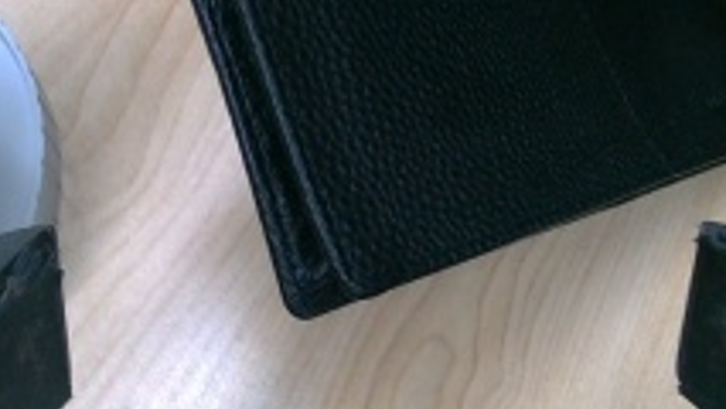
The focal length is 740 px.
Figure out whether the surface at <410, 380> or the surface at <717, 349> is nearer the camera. surface at <717, 349>
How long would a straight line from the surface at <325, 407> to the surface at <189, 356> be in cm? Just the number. 3.6
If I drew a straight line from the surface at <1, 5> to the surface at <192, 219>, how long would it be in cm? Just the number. 9.9
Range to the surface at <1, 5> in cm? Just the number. 22.4
